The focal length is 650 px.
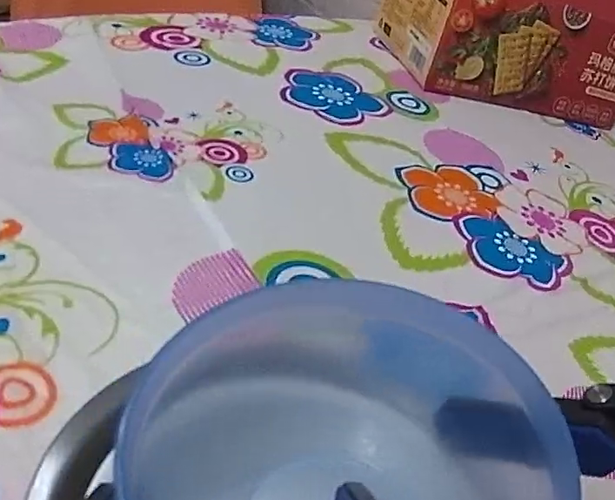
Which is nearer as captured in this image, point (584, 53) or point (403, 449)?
point (403, 449)

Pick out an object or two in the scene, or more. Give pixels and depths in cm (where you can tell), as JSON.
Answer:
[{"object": "steel bowl", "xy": [71, 459]}, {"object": "translucent blue bowl", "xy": [310, 424], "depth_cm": 14.3}, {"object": "red cracker box", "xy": [519, 15], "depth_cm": 49.4}, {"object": "flowered cloth", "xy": [67, 180], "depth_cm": 32.1}]

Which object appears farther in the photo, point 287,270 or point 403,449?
point 287,270

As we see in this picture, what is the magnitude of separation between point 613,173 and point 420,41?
0.20 metres

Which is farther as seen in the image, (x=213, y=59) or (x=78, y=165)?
(x=213, y=59)

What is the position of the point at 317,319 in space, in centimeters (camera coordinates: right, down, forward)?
(0.2, 1.5, 14.5)

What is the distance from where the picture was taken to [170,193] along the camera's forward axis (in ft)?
1.10

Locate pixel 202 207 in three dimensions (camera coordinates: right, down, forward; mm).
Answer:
(-53, -22, 329)

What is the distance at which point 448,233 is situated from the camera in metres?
0.37

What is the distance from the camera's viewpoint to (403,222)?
370 millimetres

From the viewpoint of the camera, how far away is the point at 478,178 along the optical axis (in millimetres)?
438

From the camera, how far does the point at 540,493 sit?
13.4cm

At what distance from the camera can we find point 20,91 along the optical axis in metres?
0.38

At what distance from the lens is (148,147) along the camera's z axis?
0.36 meters

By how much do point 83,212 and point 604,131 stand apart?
1.679ft

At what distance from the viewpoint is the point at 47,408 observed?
0.22 metres

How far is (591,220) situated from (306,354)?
0.37 meters
